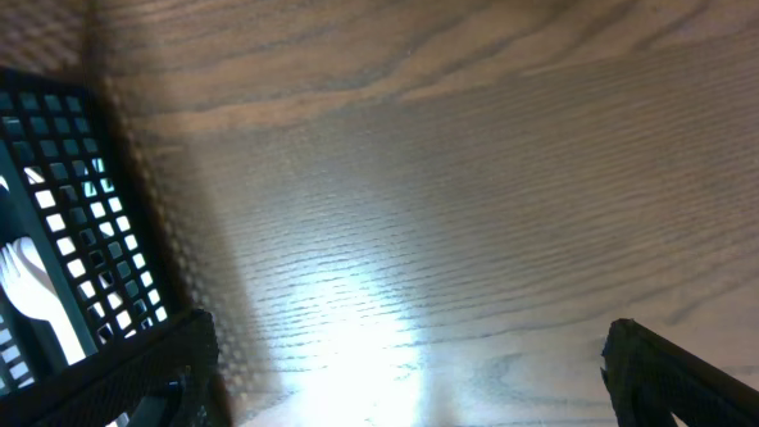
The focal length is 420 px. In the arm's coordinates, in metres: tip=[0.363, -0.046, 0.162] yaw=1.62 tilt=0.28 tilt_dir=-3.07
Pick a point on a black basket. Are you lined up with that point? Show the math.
Black basket: at (75, 208)
Spot straight below the gripper: (409, 208)
Gap right in the picture ≈ -0.174 m
Gap up in the picture ≈ 0.009 m
Picture right, in the arm's axes = (cos(yaw), sin(yaw)) = (cos(1.62), sin(1.62)) = (-0.049, 0.999)
Picture up, in the arm's axes = (-sin(yaw), cos(yaw)) = (-0.999, -0.049)
Move = gap right · picture right + gap up · picture up = -0.174 · (-0.049, 0.999) + 0.009 · (-0.999, -0.049) = (0.000, -0.174) m
Target = tip + move = (0.363, -0.046) + (0.000, -0.174) = (0.363, -0.220) m
Length of the move = √(0.000² + (-0.174)²) = 0.174 m
Lined up (within 0.02 m)? 0.174 ≥ 0.02, so no
